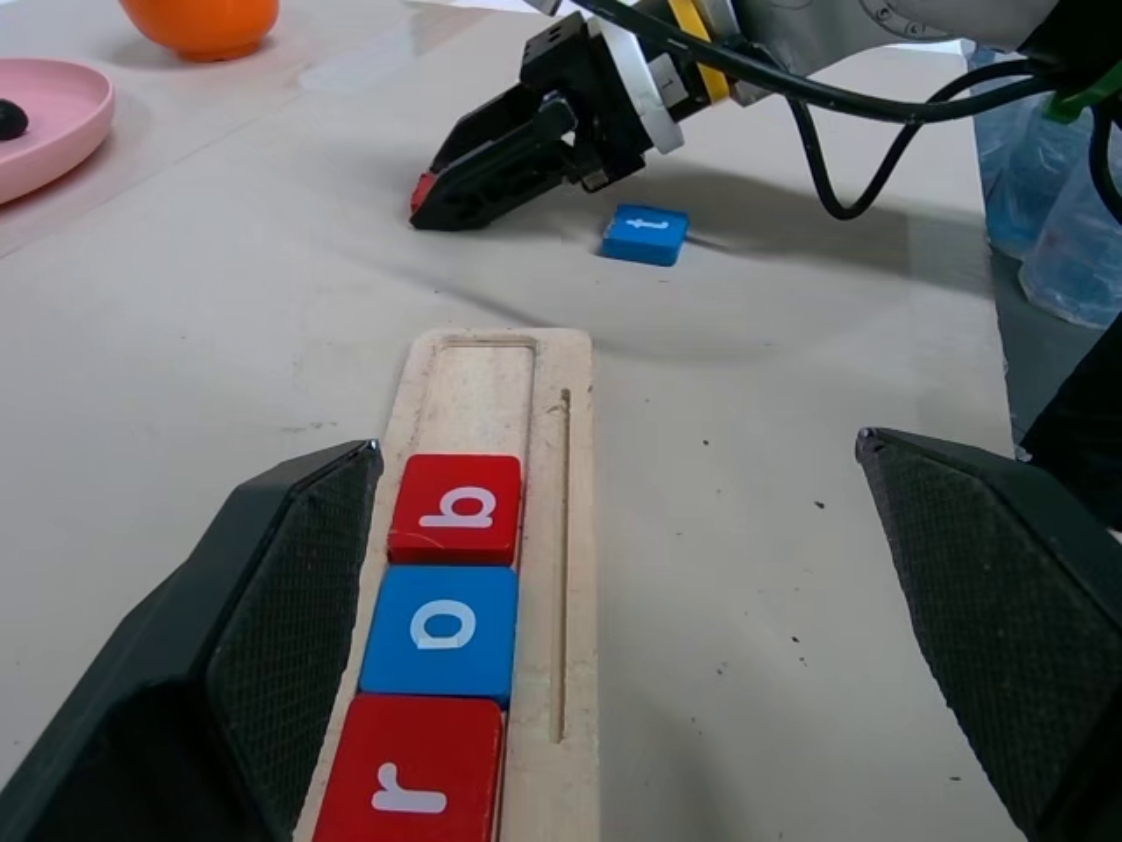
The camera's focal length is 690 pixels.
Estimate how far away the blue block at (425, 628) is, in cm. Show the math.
True size ≈ 3.1 cm
Edges: (375, 623), (514, 639)
Size in the image = √((514 − 375)² + (639 − 623)²) = 140 px
Depth = focal length × true size ÷ size in the image = 690 × 3.1 ÷ 140 = 15.3 cm
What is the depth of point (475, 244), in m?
0.288
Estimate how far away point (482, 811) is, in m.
0.125
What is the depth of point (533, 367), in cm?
22.9
